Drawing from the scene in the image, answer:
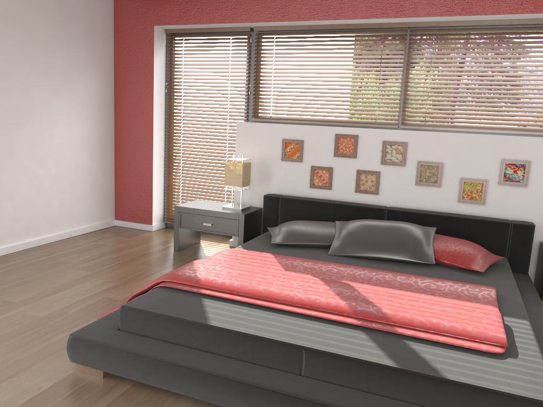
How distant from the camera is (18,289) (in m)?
3.20

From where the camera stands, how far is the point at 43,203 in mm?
4286

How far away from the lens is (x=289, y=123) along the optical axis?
178 inches

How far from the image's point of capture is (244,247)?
3396 mm

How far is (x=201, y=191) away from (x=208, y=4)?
6.02 feet

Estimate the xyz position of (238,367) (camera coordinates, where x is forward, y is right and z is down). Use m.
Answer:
(1.96, -0.14, 0.69)

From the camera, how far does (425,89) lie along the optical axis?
4.02 m

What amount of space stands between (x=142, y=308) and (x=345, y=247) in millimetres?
1568

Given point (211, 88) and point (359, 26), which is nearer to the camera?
point (359, 26)

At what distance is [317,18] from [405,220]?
6.21 ft

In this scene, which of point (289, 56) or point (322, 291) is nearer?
point (322, 291)

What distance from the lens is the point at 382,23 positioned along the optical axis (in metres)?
4.04

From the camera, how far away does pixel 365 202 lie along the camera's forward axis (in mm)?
4050

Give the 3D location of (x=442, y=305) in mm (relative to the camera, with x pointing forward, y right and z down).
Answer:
(2308, 839, 501)

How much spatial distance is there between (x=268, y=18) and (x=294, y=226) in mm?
1978

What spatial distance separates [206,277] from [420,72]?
2.71 metres

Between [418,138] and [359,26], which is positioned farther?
[359,26]

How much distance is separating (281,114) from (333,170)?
2.67 ft

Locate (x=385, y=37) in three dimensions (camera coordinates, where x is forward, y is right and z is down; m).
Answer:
(4.12, 1.00, -1.46)

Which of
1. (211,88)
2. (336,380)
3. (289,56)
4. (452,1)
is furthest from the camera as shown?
(211,88)

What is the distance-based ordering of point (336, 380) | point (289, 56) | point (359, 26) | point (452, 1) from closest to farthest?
1. point (336, 380)
2. point (452, 1)
3. point (359, 26)
4. point (289, 56)

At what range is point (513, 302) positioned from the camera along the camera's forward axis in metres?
2.55

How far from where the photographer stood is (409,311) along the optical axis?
2204 millimetres
